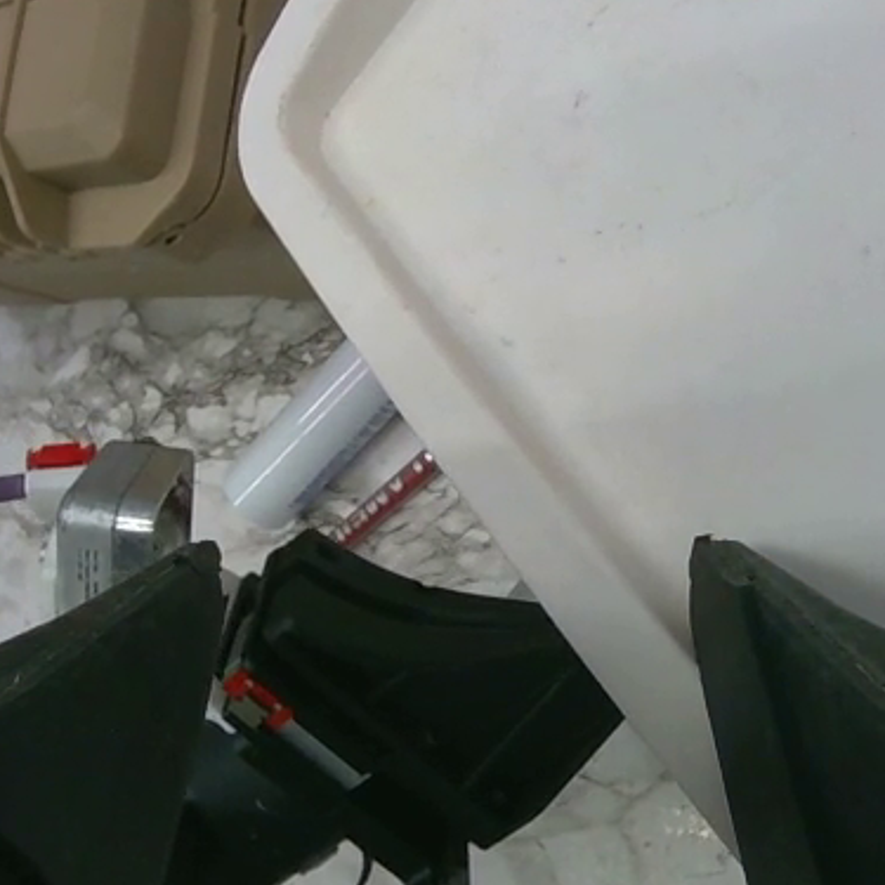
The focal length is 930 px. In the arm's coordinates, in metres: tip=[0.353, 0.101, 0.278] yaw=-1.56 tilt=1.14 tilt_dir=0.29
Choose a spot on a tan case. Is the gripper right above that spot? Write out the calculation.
Tan case: pixel (50, 154)
Going straight down, the gripper lands at: (505, 568)
Error right in the image ≈ -0.200 m
Error up in the image ≈ 0.152 m
Image right, in the arm's axes = (cos(yaw), sin(yaw)) = (cos(-1.56), sin(-1.56)) = (0.011, -1.000)
Image up, in the arm's axes = (-sin(yaw), cos(yaw)) = (1.000, 0.011)
Move = error right × image right + error up × image up = -0.200 × (0.011, -1.000) + 0.152 × (1.000, 0.011) = (0.150, 0.202) m
Target = tip + move = (0.353, 0.101) + (0.150, 0.202) = (0.503, 0.303) m
Distance to move = √(0.150² + 0.202²) = 0.252 m
Lined up (within 0.02 m)? 0.252 ≥ 0.02, so no
